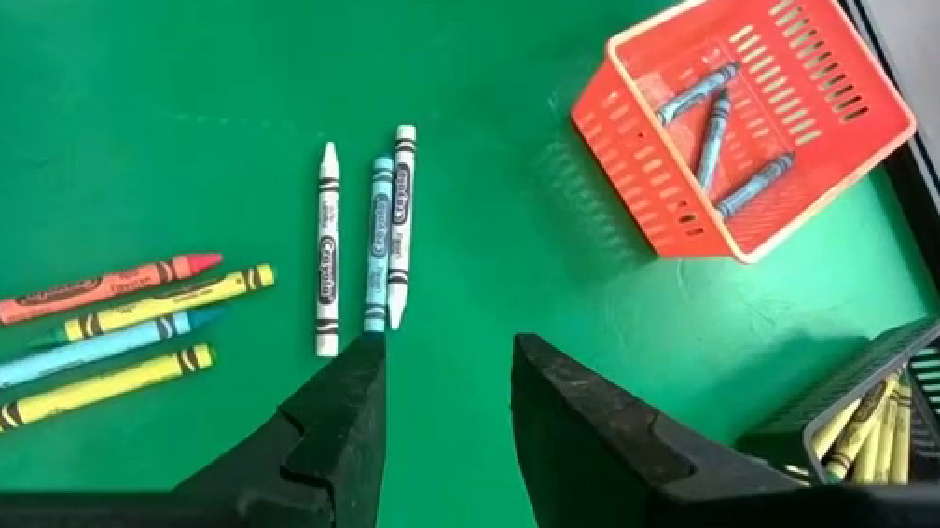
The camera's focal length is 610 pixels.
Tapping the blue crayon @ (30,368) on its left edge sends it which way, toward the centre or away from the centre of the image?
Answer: toward the centre
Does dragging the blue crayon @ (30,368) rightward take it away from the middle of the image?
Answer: no
